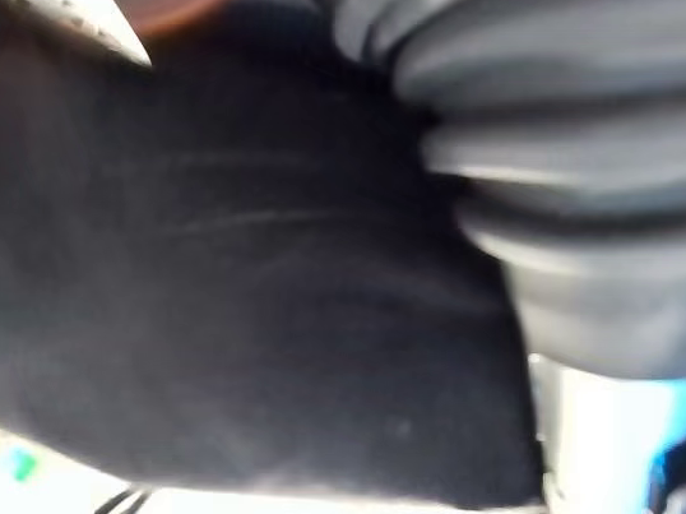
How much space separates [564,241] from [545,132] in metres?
0.020

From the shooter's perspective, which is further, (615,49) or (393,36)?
(393,36)

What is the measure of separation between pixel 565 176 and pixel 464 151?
19 millimetres

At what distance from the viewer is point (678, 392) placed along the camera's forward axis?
0.126 m

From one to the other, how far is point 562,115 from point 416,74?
0.088ft

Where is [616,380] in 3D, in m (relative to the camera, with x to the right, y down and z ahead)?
(0.086, 0.039, 0.125)

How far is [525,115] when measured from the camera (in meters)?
0.067

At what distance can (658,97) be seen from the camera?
5.7cm

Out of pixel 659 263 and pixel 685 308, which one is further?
pixel 685 308

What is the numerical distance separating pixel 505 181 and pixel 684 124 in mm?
29

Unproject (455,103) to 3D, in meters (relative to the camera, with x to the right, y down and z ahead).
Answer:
(0.021, -0.028, 0.076)

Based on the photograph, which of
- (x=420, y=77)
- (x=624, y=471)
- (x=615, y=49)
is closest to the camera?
(x=615, y=49)

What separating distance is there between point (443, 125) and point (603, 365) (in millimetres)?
92

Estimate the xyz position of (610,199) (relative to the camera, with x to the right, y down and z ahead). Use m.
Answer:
(0.044, -0.009, 0.067)

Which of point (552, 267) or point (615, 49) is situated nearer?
point (615, 49)

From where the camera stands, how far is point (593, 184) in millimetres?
65

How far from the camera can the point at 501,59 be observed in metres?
0.064

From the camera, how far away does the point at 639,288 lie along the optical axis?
71mm

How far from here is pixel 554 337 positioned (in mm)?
124

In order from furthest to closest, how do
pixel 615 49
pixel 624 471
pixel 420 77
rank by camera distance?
pixel 624 471
pixel 420 77
pixel 615 49

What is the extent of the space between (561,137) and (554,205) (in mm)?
14

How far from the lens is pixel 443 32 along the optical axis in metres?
0.068

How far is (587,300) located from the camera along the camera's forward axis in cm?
8.2
